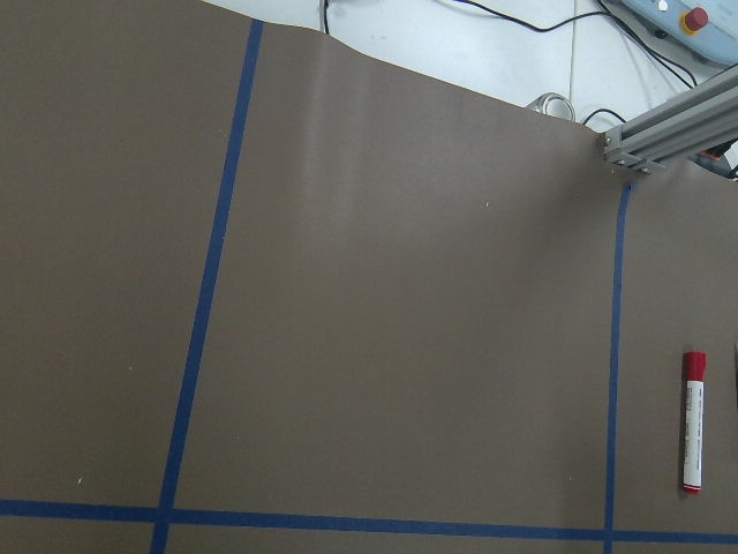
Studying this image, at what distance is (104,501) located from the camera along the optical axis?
371 mm

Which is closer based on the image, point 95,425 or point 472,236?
point 95,425

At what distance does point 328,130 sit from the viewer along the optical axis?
1.521ft

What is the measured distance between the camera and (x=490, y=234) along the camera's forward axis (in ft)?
1.660

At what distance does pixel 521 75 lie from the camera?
0.675 m

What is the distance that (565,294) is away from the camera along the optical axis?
1.726 ft

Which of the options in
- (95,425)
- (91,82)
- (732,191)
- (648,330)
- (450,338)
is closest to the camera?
(95,425)

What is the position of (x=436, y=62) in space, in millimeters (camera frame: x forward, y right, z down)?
(636, 80, -257)

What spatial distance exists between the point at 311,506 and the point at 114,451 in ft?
0.497

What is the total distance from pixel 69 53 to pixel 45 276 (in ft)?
0.556

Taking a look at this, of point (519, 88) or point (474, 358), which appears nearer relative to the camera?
point (474, 358)

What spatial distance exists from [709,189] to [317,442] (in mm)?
525

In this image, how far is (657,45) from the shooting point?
2.499 ft

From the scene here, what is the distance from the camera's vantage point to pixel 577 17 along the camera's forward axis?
2.360ft

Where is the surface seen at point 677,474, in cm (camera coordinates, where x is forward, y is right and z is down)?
(54.5, 31.5, 20.0)

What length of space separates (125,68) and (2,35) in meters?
0.084

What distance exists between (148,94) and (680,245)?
1.812ft

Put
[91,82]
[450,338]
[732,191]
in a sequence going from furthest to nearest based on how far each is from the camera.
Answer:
[732,191] > [450,338] > [91,82]

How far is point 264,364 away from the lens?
0.420 m

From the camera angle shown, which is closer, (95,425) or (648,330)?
(95,425)

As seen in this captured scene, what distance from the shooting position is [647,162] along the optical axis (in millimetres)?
550

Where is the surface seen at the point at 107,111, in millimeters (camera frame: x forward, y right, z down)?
(405, -198, -127)

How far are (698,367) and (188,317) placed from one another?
0.511 metres
